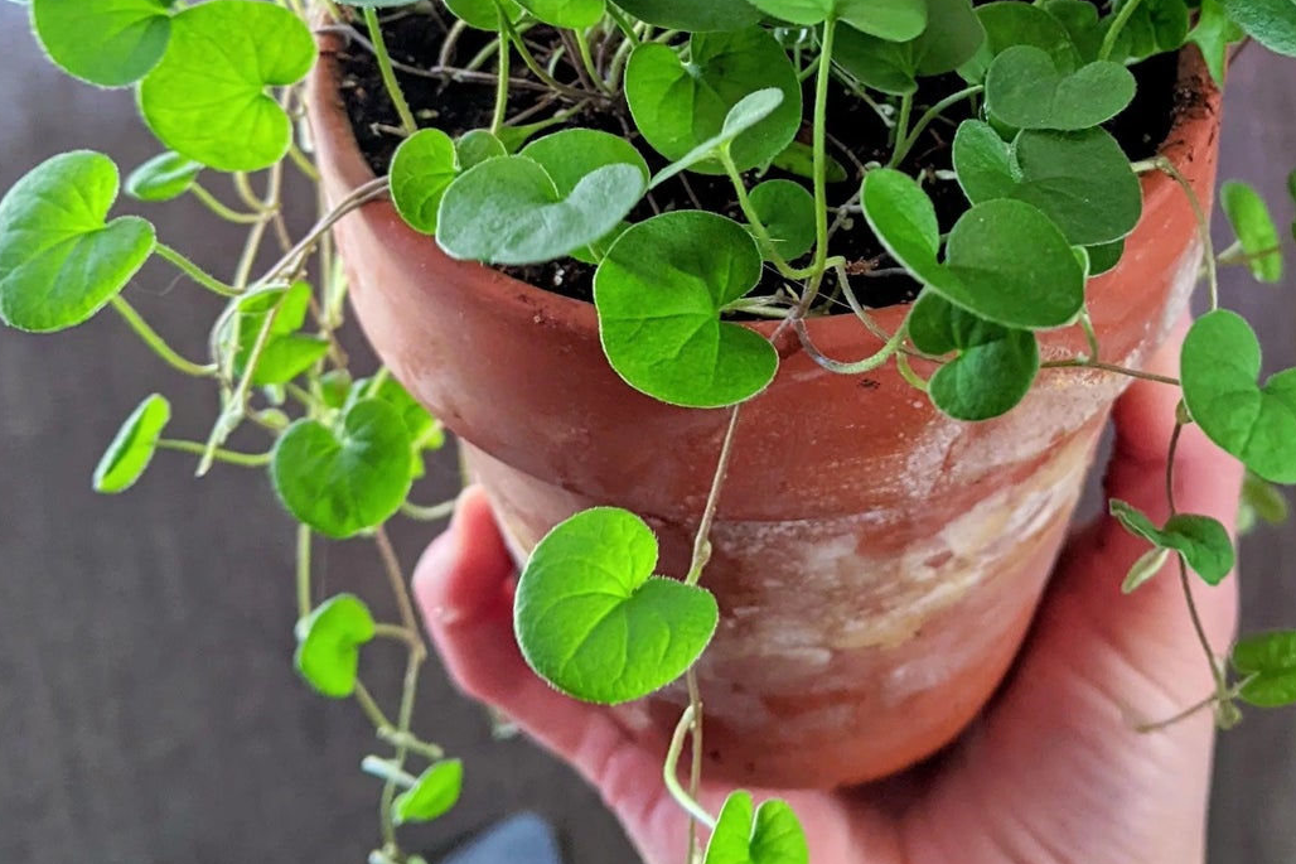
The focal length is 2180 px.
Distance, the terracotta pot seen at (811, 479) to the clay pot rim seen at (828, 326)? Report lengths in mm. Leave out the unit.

23

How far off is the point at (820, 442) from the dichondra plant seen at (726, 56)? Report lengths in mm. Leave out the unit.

48

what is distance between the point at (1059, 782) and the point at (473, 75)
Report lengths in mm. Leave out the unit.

183

